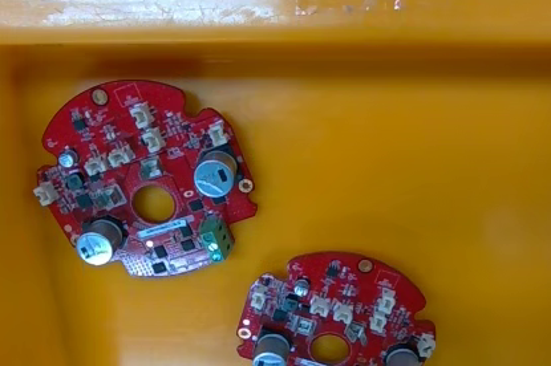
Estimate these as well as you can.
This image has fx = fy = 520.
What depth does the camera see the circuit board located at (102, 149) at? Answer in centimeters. I'd estimate 22.0 cm.
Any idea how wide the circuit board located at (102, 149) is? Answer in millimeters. Probably around 94 mm.
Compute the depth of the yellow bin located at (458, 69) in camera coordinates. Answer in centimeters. Roughly 21.7 cm.
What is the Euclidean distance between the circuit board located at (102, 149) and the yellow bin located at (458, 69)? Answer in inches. 6.0 in or so.
